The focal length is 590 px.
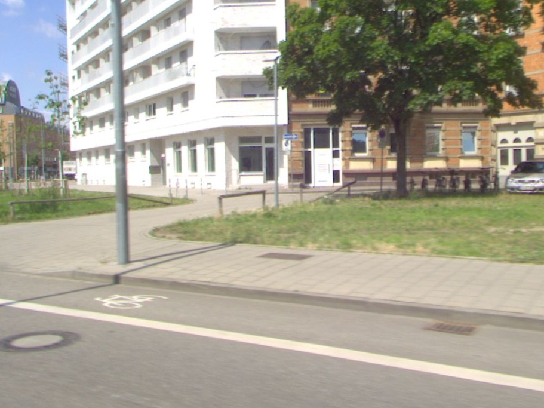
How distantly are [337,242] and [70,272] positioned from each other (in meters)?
4.79

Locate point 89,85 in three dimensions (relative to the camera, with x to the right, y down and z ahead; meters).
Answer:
(-18.51, -11.62, 60.08)

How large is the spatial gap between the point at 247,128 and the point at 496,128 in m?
15.9

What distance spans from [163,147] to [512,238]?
4040 cm

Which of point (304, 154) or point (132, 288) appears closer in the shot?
point (132, 288)

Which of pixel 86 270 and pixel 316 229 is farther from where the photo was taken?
pixel 316 229

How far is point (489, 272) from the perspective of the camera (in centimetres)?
811

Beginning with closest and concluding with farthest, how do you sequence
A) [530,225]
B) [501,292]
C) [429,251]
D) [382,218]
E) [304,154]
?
1. [501,292]
2. [429,251]
3. [530,225]
4. [382,218]
5. [304,154]

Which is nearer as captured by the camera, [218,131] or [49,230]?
[49,230]

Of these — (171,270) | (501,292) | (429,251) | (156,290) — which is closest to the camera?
(501,292)

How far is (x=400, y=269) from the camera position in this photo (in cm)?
858

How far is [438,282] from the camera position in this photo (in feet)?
25.1

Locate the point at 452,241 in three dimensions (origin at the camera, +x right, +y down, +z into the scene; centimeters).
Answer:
(342, 67, 1097)

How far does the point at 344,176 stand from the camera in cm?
3630

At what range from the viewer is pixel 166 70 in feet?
143

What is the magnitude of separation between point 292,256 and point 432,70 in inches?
552

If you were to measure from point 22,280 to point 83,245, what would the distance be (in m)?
2.93

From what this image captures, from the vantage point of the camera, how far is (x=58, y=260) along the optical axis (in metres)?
11.0

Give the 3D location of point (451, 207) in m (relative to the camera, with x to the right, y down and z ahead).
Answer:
(5.56, 0.10, 17.96)

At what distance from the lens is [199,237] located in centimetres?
1249

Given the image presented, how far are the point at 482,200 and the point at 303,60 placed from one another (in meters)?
8.13

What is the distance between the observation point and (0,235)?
14.5 m

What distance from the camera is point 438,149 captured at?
3730cm
